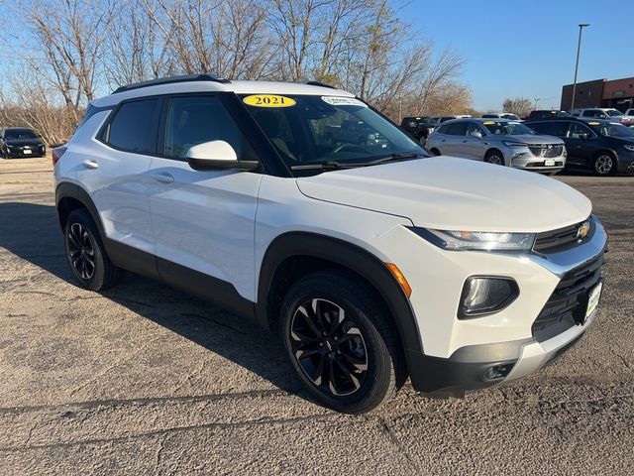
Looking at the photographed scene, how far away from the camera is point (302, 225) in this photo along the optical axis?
105 inches

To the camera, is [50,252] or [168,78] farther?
[50,252]

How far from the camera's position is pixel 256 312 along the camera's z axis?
124 inches

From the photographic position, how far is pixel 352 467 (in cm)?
241

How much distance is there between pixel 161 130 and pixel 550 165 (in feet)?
39.2

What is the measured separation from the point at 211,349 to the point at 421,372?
1.74 metres

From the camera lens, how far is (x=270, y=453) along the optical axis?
252 cm

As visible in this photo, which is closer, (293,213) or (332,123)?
(293,213)

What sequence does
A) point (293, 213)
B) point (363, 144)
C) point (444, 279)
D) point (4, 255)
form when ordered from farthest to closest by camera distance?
point (4, 255)
point (363, 144)
point (293, 213)
point (444, 279)

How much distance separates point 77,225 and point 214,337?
1.96 meters

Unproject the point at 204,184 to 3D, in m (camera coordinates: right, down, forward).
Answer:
(-0.72, -0.34, 3.24)

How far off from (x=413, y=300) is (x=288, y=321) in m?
0.88

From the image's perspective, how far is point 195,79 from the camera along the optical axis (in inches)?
143

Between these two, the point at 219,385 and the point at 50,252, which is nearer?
the point at 219,385

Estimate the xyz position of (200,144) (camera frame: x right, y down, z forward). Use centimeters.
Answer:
(-74, -59, 321)

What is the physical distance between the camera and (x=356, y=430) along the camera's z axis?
106 inches

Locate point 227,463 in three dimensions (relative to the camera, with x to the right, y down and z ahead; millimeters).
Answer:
(-436, 1096, 2453)

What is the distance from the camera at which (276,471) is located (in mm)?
2398

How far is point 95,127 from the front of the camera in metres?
4.54

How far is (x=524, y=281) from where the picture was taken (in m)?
2.25

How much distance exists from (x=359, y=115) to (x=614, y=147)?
1252 centimetres

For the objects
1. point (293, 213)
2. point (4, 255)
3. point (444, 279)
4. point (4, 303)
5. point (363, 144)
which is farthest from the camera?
point (4, 255)

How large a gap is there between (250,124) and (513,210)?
1645 millimetres
